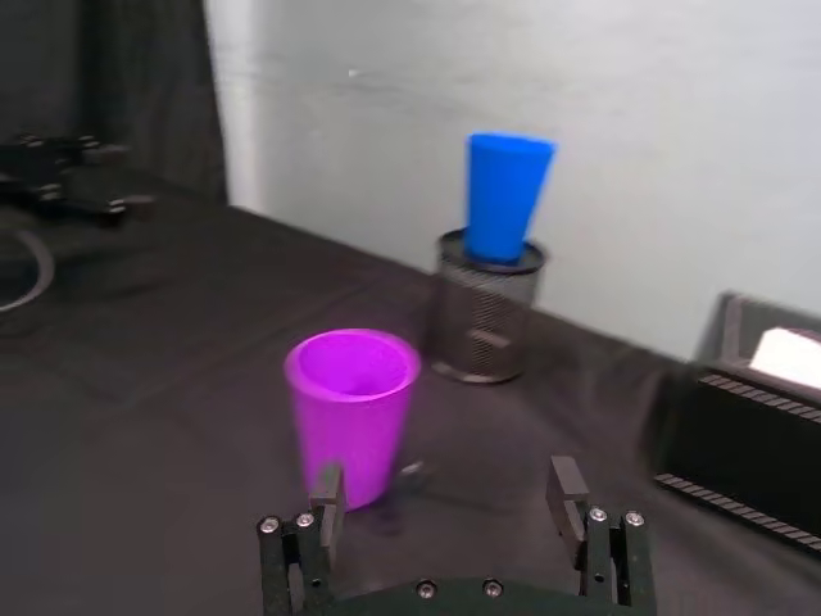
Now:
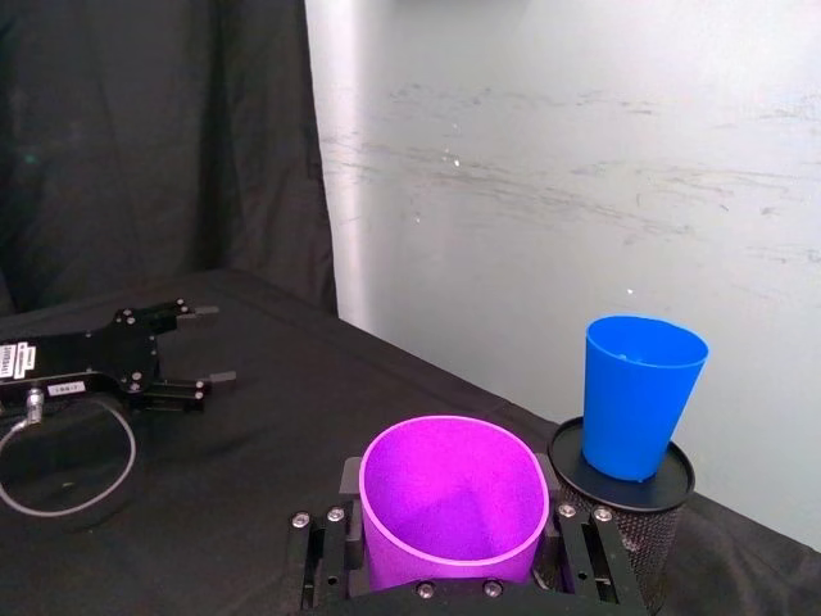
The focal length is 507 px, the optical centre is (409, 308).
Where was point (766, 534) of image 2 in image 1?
[601, 335]
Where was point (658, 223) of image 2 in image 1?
[530, 127]
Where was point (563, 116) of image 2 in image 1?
[451, 26]
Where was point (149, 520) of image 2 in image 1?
[66, 337]
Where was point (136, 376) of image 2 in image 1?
[49, 187]
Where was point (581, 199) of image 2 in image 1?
[466, 106]
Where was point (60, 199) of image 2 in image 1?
out of view
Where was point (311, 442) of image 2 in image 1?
[222, 287]
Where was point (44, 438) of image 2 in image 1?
out of view
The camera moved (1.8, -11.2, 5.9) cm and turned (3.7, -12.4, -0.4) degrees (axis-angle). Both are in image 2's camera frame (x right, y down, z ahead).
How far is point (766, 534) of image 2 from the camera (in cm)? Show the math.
In image 1: (601, 335)
Lens distortion: small
Without the rotation = (601, 335) rotated by (-3.7, 12.4, 0.4) degrees = (741, 375)
Parallax in y = 375 - 534 = -159 px
Pixels from centre = 375 - 308 = 67 px
Depth = (focal length · move down - pixels from centre · move ahead) / parallax = (507 · (-11.2) - 67 · 5.9) / (-159) = (-5678.4 - 395.3) / (-159) = -6073.7 / (-159) = 38.2 cm
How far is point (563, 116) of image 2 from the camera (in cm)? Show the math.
In image 1: (451, 26)
Lens distortion: small
Without the rotation = (451, 26) rotated by (-3.7, 12.4, 0.4) degrees = (564, 57)
Parallax in y = 57 - 116 = -59 px
Pixels from centre = 57 - 308 = -251 px
Depth = (focal length · move down - pixels from centre · move ahead) / parallax = (507 · (-11.2) - (-251) · 5.9) / (-59) = (-5678.4 - (-1480.9)) / (-59) = -4197.5 / (-59) = 71.1 cm
